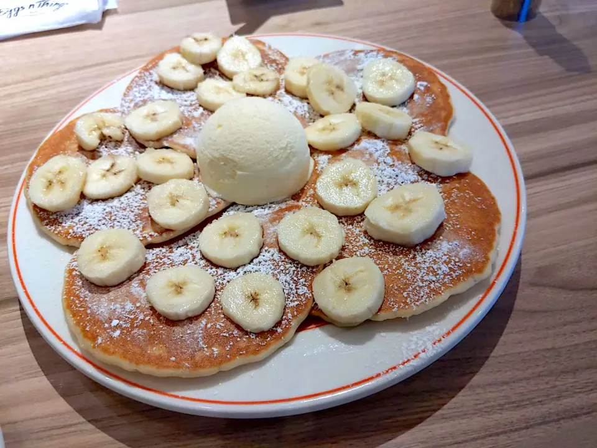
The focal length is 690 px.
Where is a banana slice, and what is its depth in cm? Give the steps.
Location: (405, 214)
Opposite edges: (364, 227), (443, 203)
Apparent size = √((443 - 364)² + (227 - 203)²) = 83 px
Actual size ≈ 4.3 cm
Depth = focal length · actual size / apparent size = 690 · 4.3 / 83 = 35.7 cm
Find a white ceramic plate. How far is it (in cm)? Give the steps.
Location: (318, 348)
Opposite edges: (49, 340), (519, 251)
Apparent size = √((519 - 49)² + (340 - 251)²) = 478 px
Actual size ≈ 23.0 cm
Depth = focal length · actual size / apparent size = 690 · 23.0 / 478 = 33.2 cm
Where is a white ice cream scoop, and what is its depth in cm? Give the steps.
Location: (252, 152)
Opposite edges: (198, 142), (310, 162)
Apparent size = √((310 - 198)² + (162 - 142)²) = 114 px
Actual size ≈ 6.4 cm
Depth = focal length · actual size / apparent size = 690 · 6.4 / 114 = 38.7 cm
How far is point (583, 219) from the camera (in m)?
0.401
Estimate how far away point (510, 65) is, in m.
0.518
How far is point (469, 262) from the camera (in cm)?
34.7
